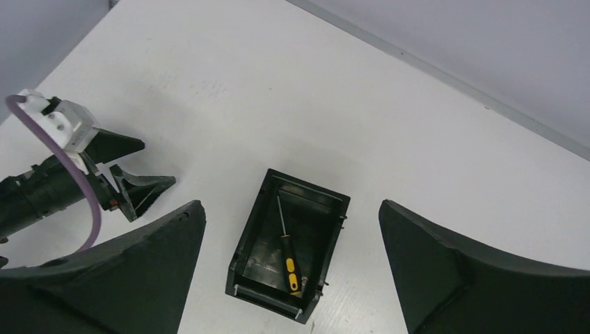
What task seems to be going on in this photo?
A robot seems to be putting a tool into a container or taking it out.
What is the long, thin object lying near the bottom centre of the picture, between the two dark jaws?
It is a screwdriver.
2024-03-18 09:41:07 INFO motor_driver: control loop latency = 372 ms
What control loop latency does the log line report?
The log line reports a control loop latency of 372 ms.
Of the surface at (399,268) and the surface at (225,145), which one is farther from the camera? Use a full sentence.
Looking at the surface at (225,145) and the surface at (399,268), the one further back is the surface at (225,145).
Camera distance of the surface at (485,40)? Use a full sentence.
From the viewpoint of this photo, the surface at (485,40) is 45.0 cm away.
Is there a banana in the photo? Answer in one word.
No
